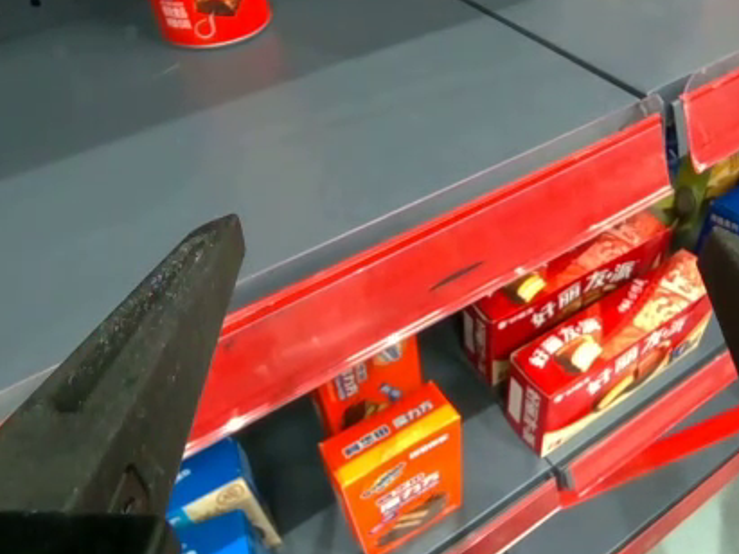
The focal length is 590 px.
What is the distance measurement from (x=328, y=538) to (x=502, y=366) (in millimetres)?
238

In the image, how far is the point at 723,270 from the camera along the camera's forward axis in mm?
110

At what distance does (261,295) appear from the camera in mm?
222

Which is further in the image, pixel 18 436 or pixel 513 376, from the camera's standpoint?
pixel 513 376

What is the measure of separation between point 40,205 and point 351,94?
0.149 metres

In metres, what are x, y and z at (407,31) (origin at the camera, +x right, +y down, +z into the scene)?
(0.021, -0.140, 0.340)

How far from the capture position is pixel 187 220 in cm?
24.9

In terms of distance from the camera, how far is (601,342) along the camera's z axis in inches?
20.75

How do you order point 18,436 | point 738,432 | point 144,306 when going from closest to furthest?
1. point 18,436
2. point 144,306
3. point 738,432

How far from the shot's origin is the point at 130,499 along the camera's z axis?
84 millimetres

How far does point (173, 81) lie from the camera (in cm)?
33.1

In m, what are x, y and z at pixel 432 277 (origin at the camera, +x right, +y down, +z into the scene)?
(0.026, 0.000, 0.244)

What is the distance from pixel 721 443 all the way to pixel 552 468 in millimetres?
547

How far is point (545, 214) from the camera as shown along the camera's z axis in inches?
10.20

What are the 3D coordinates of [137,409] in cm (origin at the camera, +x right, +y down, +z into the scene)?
(-3.2, 1.8, 8.5)

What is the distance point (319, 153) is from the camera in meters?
0.270

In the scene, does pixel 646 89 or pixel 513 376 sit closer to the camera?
pixel 646 89

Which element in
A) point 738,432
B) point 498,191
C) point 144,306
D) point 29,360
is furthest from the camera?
point 738,432

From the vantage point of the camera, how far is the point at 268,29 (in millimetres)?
360

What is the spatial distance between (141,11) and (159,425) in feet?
1.235

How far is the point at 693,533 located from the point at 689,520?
0.066 ft

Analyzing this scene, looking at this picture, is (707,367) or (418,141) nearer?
(418,141)

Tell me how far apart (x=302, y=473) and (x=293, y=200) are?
408 millimetres
